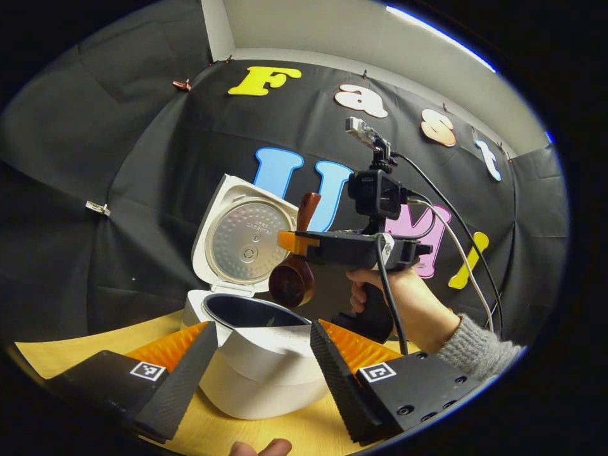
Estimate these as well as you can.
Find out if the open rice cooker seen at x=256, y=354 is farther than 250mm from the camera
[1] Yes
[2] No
[2] No
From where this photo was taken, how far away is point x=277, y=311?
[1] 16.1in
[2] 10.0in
[1] 16.1in
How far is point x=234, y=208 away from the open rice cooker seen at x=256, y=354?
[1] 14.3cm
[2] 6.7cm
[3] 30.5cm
[3] 30.5cm
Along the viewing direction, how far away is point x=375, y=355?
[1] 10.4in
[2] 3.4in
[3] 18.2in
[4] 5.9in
[2] 3.4in
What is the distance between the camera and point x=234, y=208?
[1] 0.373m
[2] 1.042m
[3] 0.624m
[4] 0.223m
[1] 0.373m
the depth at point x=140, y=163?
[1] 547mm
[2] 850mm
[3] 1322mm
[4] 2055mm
[1] 547mm
